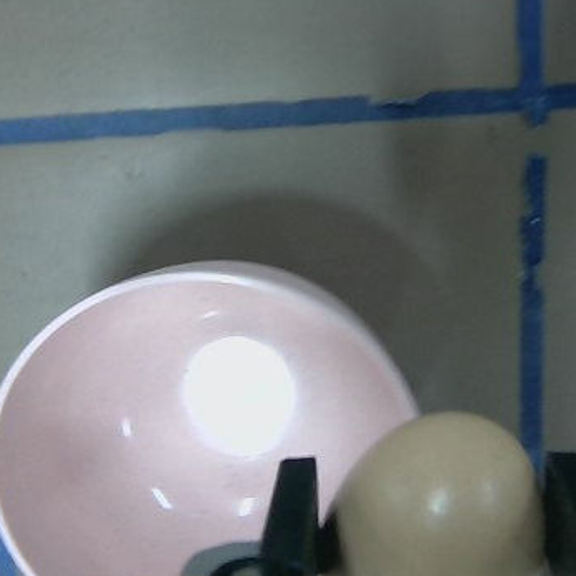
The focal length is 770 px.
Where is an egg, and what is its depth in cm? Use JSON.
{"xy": [436, 510], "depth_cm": 14.3}
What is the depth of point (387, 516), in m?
0.144
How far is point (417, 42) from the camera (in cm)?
29.3
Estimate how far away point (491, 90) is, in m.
0.298
